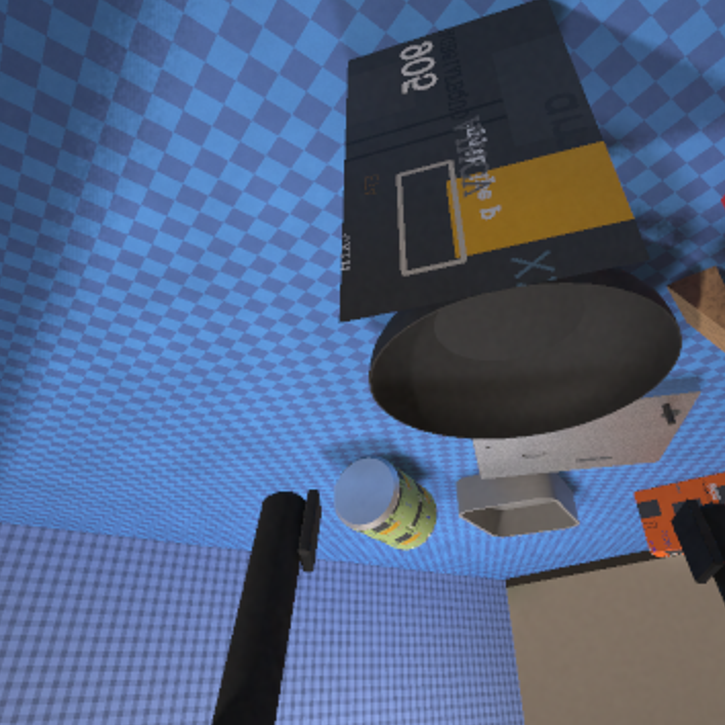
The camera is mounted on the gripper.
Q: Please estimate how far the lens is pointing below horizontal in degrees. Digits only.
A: 31
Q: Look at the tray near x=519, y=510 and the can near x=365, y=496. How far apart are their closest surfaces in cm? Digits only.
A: 2.8
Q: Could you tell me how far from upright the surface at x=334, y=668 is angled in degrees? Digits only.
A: 0
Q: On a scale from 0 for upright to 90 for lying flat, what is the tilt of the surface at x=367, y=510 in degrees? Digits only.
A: 1
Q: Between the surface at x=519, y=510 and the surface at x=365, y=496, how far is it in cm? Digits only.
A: 28.3
